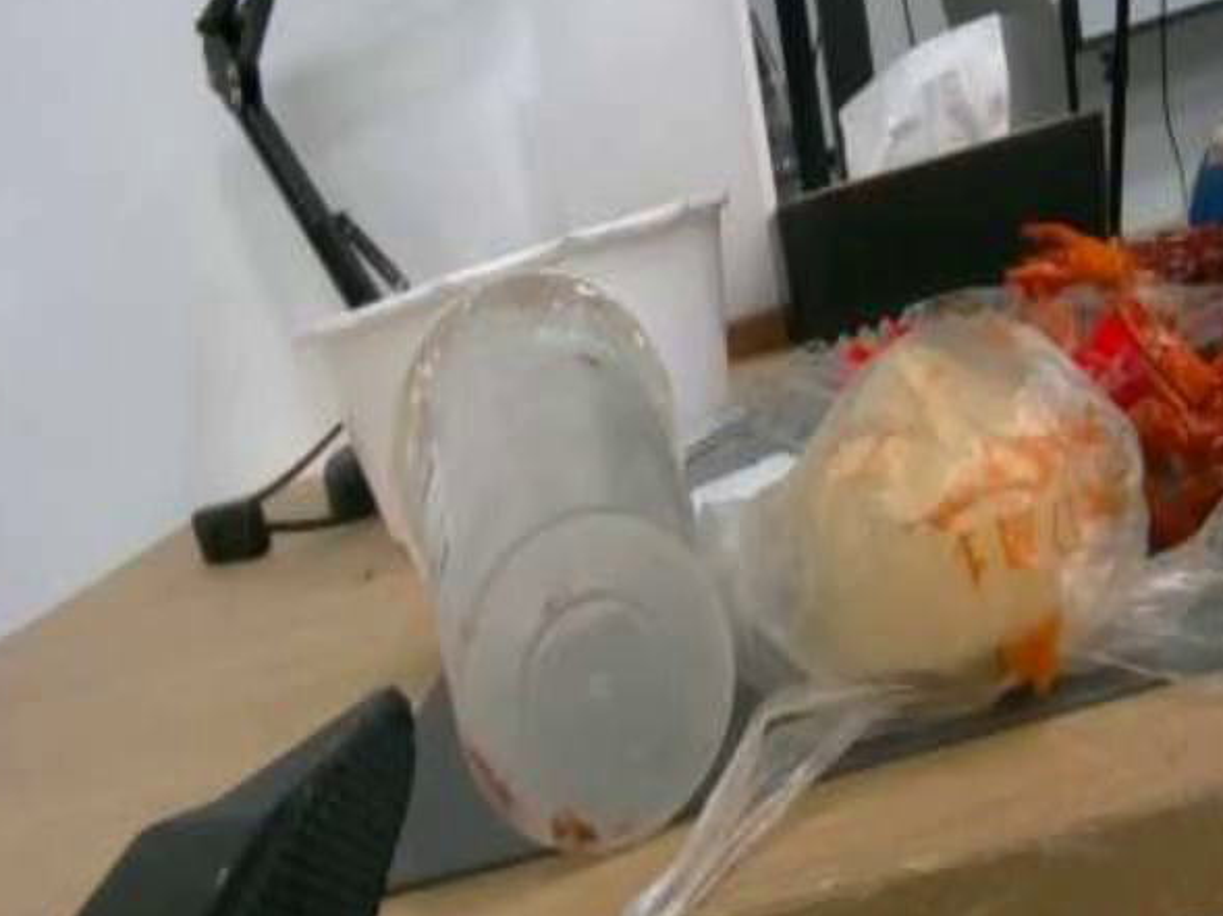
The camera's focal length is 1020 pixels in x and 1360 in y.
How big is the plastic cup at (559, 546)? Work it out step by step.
Actual size ≈ 13.9 cm
Opposite edges: (493, 282), (633, 838)
Size in the image = √((633 - 493)² + (838 - 282)²) = 573 px
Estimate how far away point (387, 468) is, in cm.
46.5
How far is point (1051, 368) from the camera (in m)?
0.220
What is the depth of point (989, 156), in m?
0.674
